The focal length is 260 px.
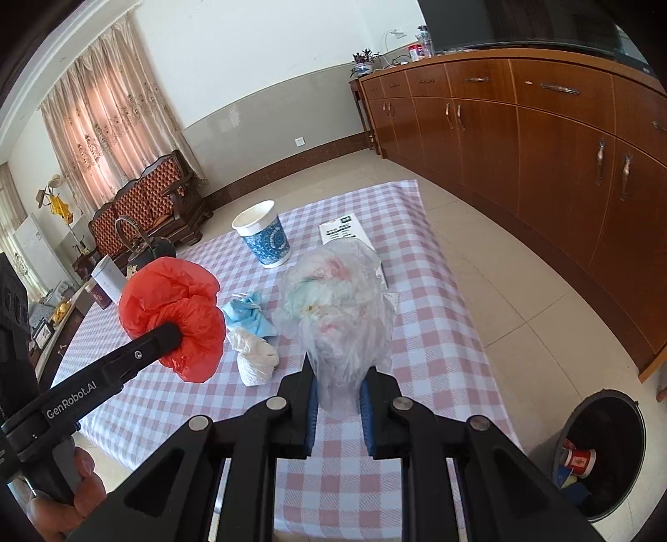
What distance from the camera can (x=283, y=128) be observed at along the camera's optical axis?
6.970 feet

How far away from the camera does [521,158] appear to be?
62.9 centimetres

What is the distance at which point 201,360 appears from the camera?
147mm

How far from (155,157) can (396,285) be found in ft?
9.476

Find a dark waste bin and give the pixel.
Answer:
(600,455)

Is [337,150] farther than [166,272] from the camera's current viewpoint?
Yes

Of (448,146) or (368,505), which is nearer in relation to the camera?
(368,505)

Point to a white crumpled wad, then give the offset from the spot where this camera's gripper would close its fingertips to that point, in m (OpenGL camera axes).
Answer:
[257, 359], offset (-0.075, -0.030, -0.095)

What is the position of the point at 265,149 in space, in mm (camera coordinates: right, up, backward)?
(-705, 1379, -2224)

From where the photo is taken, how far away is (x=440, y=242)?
1001mm

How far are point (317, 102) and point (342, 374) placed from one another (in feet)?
8.687

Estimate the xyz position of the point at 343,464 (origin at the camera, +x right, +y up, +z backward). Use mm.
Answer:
(5, -129, -155)

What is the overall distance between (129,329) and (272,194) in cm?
226.7

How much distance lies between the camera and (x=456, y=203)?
1169 millimetres

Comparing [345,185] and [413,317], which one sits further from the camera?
[345,185]

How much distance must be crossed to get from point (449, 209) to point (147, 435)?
1361 millimetres

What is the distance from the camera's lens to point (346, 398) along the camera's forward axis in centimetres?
9.8

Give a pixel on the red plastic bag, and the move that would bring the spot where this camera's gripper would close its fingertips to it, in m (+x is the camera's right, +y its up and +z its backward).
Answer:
(175,309), offset (-0.107, 0.022, -0.015)

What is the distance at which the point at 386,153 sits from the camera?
1.909 metres

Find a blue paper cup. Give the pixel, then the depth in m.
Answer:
(263, 238), 0.334 m

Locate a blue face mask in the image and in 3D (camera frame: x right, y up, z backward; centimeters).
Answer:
[250, 313], at (-9.7, -3.0, -27.9)

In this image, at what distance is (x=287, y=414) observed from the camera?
7.3cm
